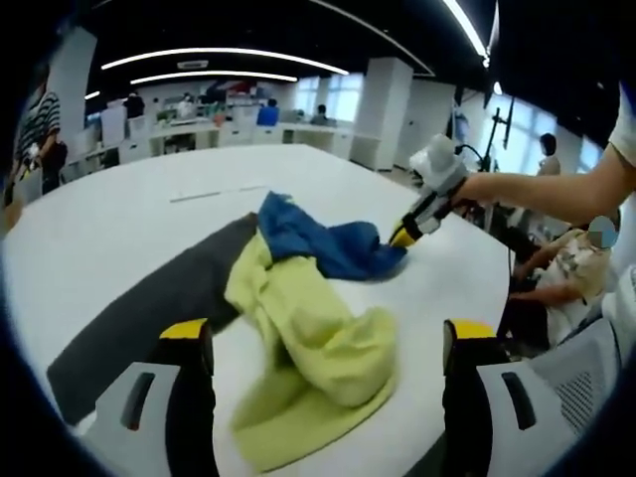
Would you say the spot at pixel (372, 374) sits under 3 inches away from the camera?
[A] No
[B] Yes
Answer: A
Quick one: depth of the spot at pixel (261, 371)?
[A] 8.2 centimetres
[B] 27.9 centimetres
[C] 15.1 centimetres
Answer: C
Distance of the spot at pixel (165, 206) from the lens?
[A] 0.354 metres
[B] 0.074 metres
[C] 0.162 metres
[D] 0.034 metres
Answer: A
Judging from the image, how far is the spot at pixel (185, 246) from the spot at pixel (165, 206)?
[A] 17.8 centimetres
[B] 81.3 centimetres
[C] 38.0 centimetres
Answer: A
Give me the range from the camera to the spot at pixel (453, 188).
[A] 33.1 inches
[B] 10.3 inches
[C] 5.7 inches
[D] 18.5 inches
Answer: B
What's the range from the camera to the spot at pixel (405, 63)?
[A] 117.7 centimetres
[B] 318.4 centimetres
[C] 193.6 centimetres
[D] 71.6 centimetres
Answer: B
